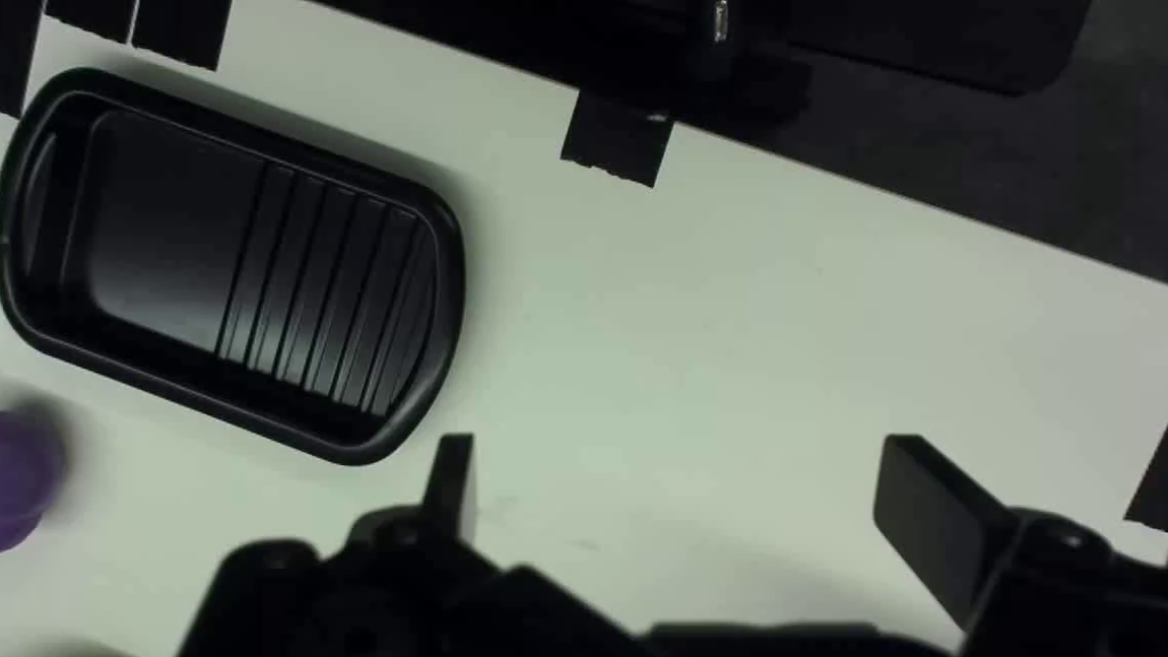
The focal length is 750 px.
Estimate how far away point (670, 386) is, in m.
0.397
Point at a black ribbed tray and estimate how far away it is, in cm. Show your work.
Position in the image: (226, 267)
Edges: (177, 400), (273, 134)
Apparent span = √((273 - 177)² + (400 - 134)²) = 283 px
Physical span ≈ 15.1 cm
Depth = focal length · physical span / apparent span = 750 · 15.1 / 283 = 40.0 cm
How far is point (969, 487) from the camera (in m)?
0.131
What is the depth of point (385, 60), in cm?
38.4
